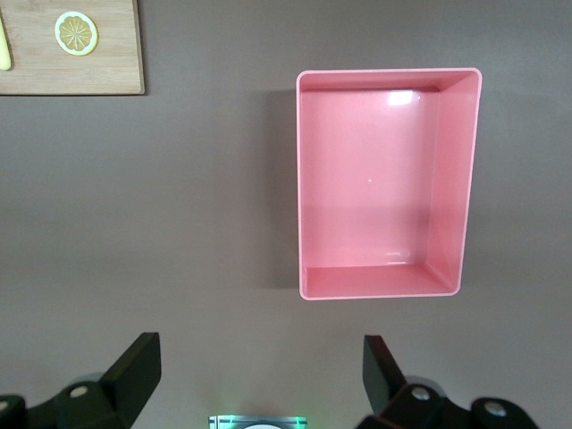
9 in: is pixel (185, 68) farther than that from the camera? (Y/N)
Y.
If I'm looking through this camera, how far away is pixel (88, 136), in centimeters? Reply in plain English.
Pixel (88, 136) lies at roughly 55.0 cm from the camera.
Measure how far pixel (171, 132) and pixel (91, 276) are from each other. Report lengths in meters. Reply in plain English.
The 3D distance between pixel (171, 132) and pixel (91, 276) comes to 0.294 m.
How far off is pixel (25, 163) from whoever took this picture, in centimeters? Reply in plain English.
Measured from the camera, pixel (25, 163) is 55.7 cm away.
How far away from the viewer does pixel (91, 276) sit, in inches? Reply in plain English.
The depth of pixel (91, 276) is 23.9 in.
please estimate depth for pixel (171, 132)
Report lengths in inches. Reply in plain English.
Pixel (171, 132) appears at a camera distance of 21.7 in.
